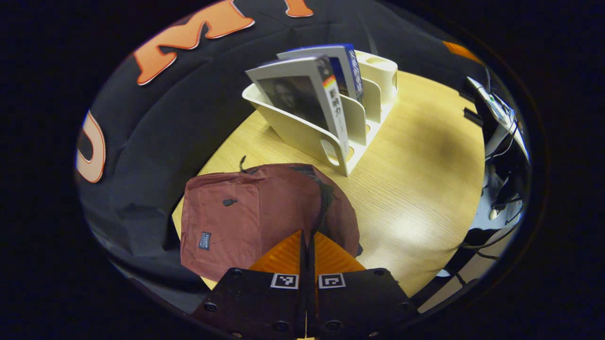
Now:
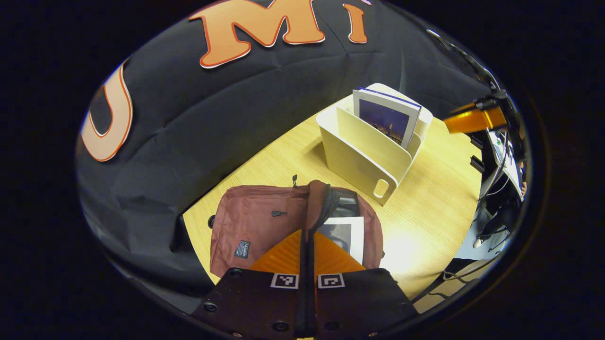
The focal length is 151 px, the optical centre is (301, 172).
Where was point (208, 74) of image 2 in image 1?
[147, 88]
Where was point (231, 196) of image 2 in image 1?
[190, 188]
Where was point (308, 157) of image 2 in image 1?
[266, 136]
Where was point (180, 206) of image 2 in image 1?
[166, 207]
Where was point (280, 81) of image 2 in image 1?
[217, 70]
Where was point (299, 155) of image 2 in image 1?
[258, 135]
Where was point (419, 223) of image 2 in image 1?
[405, 195]
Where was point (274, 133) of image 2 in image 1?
[233, 120]
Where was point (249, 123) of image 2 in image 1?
[200, 116]
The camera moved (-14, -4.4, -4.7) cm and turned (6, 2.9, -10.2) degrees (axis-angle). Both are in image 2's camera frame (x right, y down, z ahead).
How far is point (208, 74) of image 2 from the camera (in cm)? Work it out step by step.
In image 1: (147, 88)
Lens distortion: too large to triangulate
Estimated depth ≈ 21.2 cm
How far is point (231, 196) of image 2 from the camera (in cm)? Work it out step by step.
In image 1: (190, 188)
Lens distortion: too large to triangulate
Estimated depth ≈ 34.4 cm
